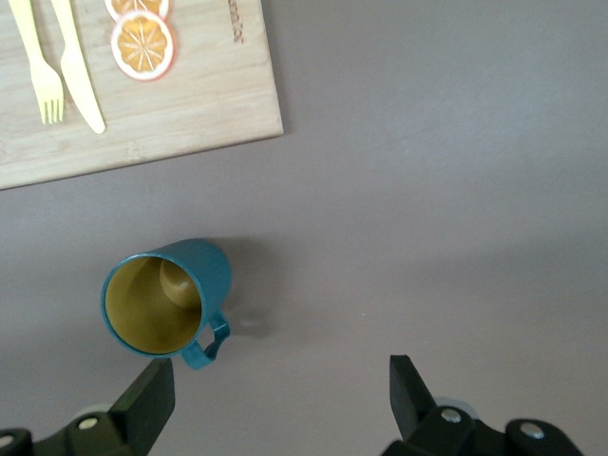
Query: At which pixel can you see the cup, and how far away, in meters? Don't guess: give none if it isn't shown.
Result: (166,300), 0.361 m
